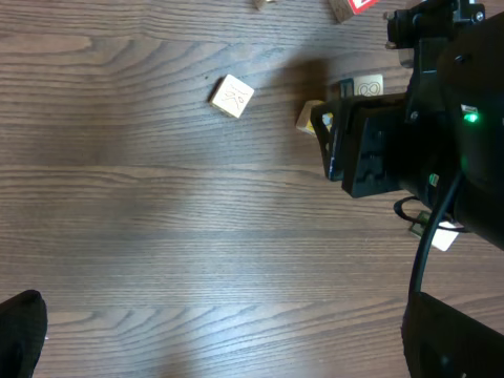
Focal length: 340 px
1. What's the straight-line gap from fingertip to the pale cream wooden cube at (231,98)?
25.0 cm
